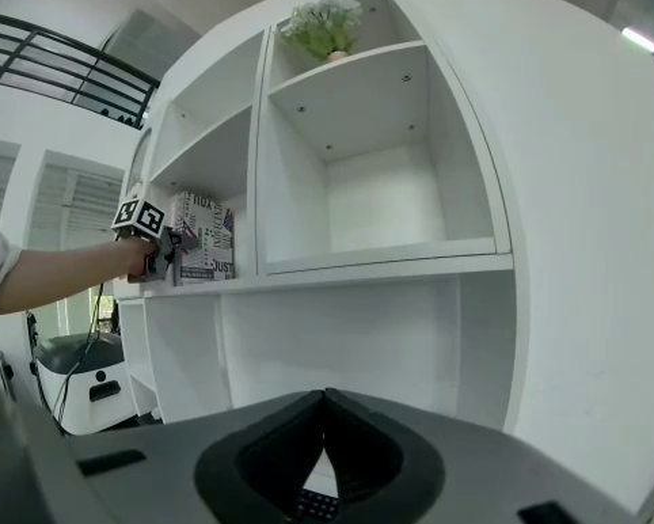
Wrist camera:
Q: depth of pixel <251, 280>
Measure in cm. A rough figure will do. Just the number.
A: 26
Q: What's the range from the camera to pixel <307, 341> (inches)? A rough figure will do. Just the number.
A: 19
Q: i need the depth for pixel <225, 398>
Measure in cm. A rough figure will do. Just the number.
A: 56
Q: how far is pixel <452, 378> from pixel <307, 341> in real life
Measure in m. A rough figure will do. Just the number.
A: 0.35
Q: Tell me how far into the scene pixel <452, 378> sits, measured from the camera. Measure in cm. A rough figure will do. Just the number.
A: 35
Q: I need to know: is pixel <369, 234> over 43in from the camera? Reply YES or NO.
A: NO
